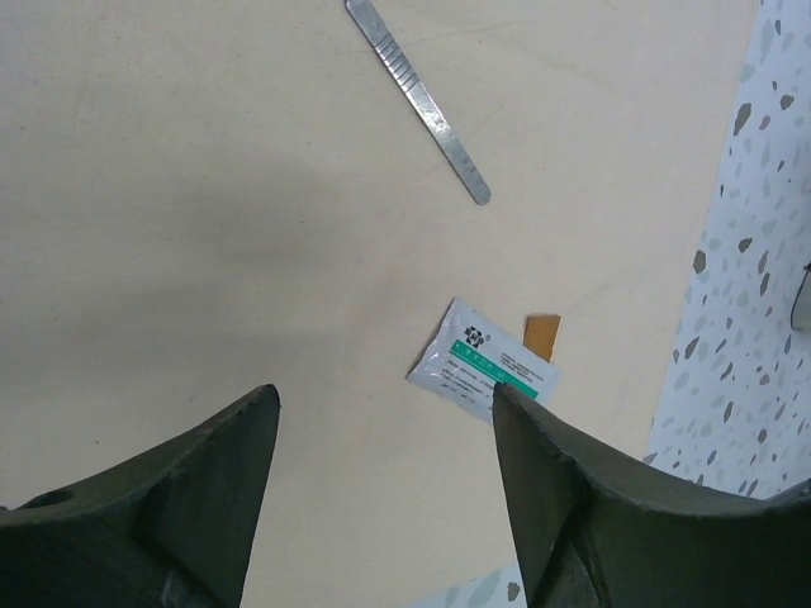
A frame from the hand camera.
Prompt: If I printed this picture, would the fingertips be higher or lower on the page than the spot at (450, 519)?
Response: higher

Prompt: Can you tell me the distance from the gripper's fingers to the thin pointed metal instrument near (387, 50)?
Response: around 13.6 centimeters

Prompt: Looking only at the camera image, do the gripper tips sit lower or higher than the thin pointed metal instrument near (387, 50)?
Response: lower

